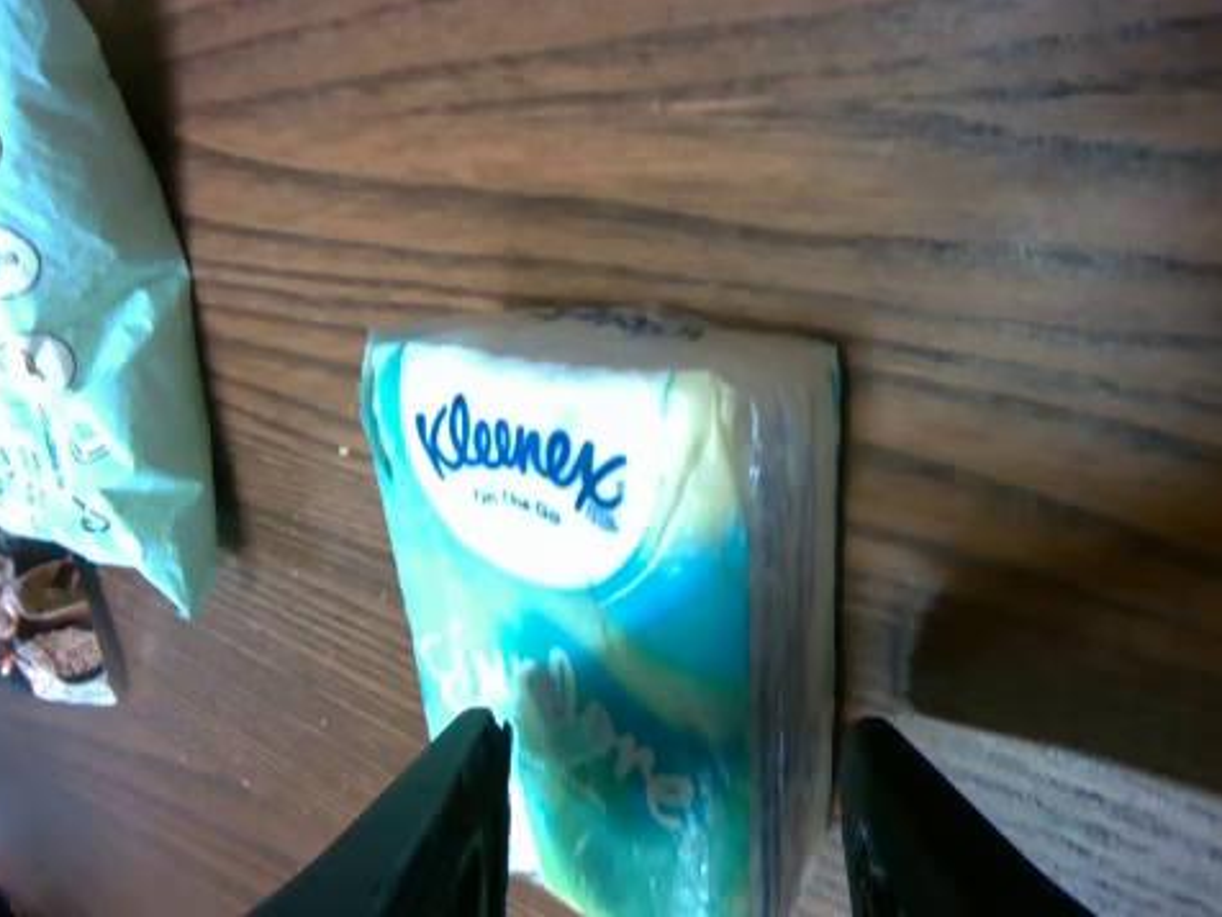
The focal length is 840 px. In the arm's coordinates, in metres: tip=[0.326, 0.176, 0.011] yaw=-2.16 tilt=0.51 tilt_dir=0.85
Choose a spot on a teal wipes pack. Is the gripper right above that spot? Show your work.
Teal wipes pack: at (602, 440)
Going straight down, the gripper lands at: (699, 757)
Offset right in the picture ≈ -0.009 m
Offset up in the picture ≈ 0.039 m
Picture right, in the arm's axes = (cos(yaw), sin(yaw)) = (cos(-2.16), sin(-2.16)) = (-0.556, -0.831)
Picture up, in the arm's axes = (-sin(yaw), cos(yaw)) = (0.831, -0.556)
Move = offset right · picture right + offset up · picture up = -0.009 · (-0.556, -0.831) + 0.039 · (0.831, -0.556) = (0.037, -0.014) m
Goal = tip + move = (0.326, 0.176) + (0.037, -0.014) = (0.363, 0.162) m
Distance to move = √(0.037² + (-0.014)²) = 0.040 m
Lined up (within 0.02 m)? 0.040 ≥ 0.02, so no
